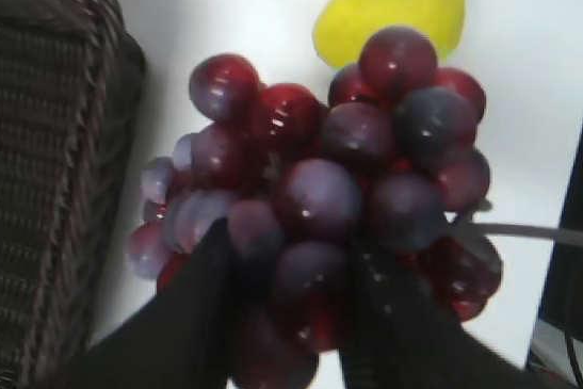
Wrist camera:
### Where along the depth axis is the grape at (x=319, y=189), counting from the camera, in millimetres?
102 millimetres

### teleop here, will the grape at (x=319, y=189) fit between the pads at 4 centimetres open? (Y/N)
Y

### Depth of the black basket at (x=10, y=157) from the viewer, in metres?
0.385 metres

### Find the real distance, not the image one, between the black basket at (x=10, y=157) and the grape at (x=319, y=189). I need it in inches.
13.7 inches

